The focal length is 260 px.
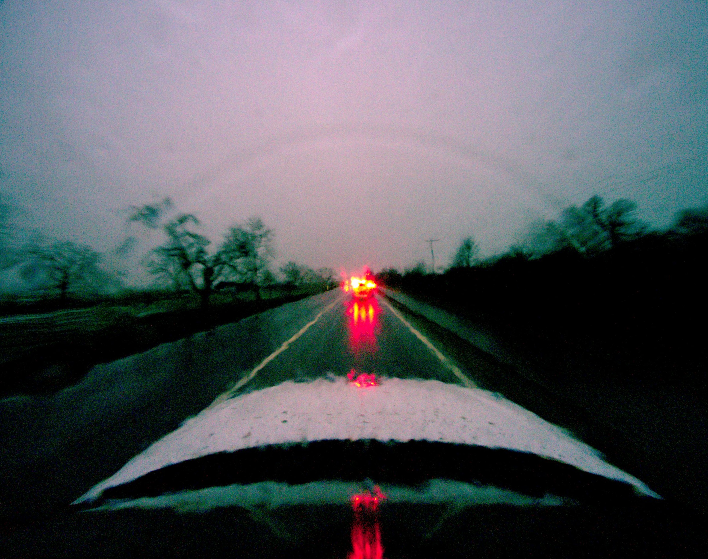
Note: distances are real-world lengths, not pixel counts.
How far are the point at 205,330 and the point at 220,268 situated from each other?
58.5 ft

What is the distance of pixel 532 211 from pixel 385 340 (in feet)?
23.6

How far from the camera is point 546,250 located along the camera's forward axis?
925 cm

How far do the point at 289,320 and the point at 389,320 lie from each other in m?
3.89

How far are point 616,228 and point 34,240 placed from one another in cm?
7791

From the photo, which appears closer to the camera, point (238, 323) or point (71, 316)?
point (238, 323)

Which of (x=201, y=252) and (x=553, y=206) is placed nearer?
(x=553, y=206)

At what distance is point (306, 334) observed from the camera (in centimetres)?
788

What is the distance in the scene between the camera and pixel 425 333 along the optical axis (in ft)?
25.0

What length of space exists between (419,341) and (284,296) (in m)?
27.6

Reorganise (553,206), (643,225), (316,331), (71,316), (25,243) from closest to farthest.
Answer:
1. (316,331)
2. (553,206)
3. (25,243)
4. (71,316)
5. (643,225)

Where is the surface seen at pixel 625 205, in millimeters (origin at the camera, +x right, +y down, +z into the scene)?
(49562, -13356, 49180)

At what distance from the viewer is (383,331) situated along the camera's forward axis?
7.79 metres

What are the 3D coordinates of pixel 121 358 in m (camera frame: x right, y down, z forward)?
(-5.35, 1.80, 5.98)

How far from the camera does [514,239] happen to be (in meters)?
10.2

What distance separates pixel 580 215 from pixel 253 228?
208ft

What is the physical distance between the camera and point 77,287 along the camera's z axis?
3938 centimetres

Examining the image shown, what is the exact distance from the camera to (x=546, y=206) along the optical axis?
9569 mm

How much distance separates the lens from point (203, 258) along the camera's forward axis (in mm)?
23909

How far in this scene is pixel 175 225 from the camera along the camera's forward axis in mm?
23927

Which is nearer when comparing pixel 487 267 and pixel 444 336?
pixel 444 336

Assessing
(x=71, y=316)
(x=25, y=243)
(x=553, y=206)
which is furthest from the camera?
(x=71, y=316)

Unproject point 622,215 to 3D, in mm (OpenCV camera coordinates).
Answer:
(49216, -11429, 49386)
